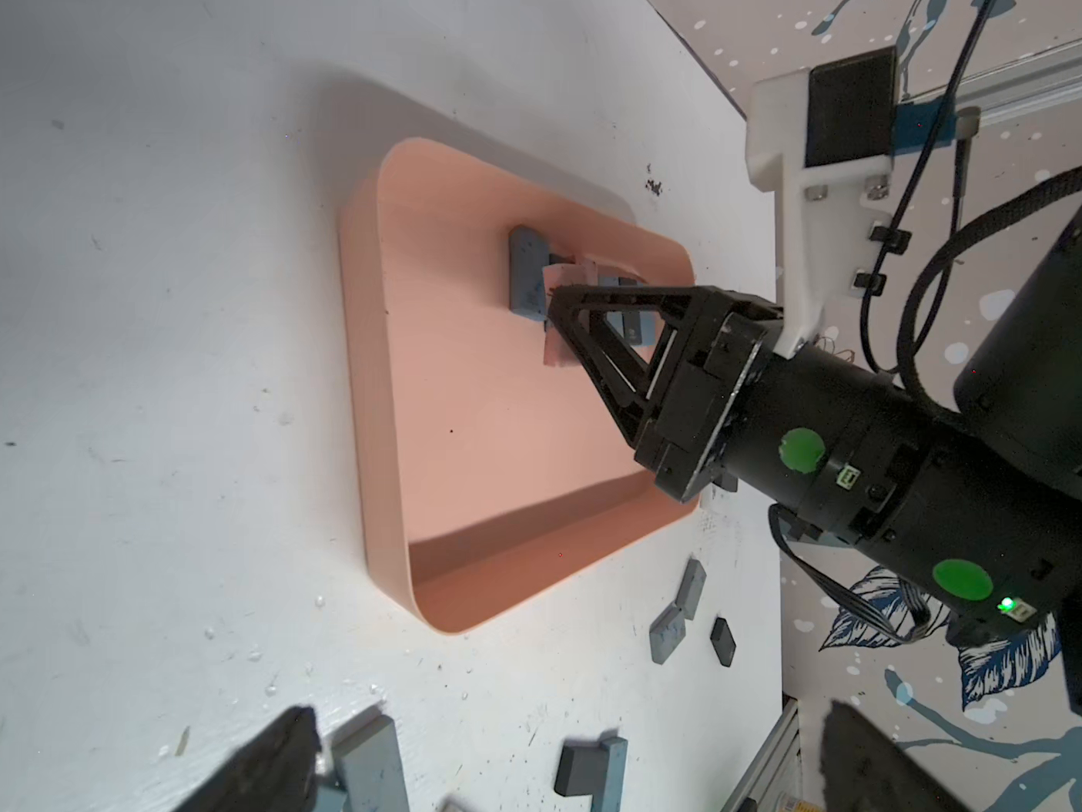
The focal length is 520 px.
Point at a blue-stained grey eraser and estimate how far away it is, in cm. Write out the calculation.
Pixel: (366, 753)
Edges: (345, 790), (404, 780)
Apparent size = √((404 − 345)² + (790 − 780)²) = 60 px
True size ≈ 2.5 cm
Depth = focal length × true size / apparent size = 520 × 2.5 / 60 = 21.7 cm
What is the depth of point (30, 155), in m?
0.145
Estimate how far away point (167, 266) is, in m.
0.170
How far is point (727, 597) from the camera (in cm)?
55.2
